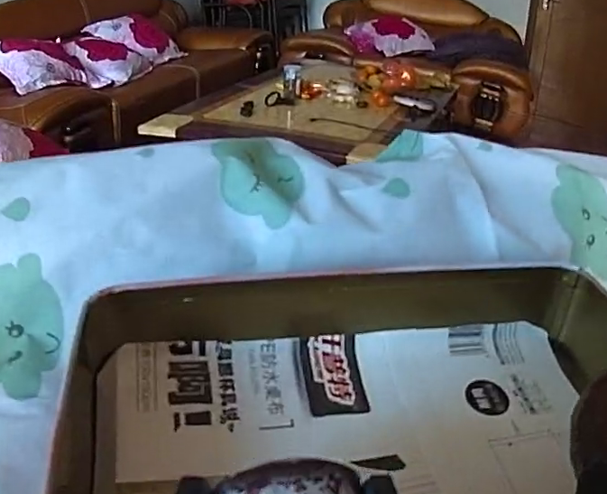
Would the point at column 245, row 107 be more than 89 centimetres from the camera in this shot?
Yep
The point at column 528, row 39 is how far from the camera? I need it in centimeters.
383.9 centimetres
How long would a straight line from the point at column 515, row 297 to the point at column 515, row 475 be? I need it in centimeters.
8.0 centimetres
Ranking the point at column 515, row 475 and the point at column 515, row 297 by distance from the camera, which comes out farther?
The point at column 515, row 297
